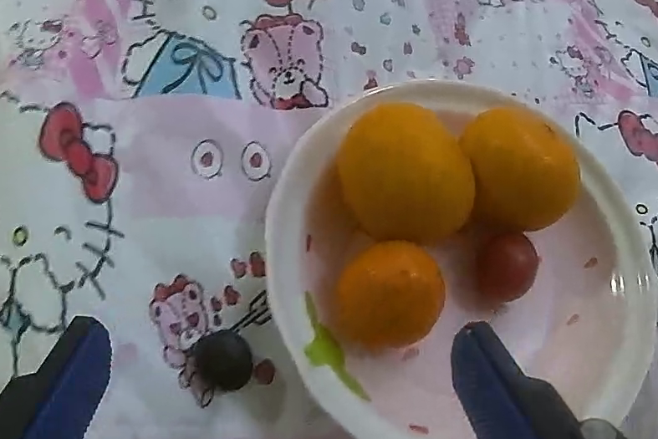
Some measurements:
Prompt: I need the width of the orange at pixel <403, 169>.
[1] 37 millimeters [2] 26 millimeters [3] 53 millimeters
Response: 3

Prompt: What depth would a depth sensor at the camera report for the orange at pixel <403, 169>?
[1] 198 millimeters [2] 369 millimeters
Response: 1

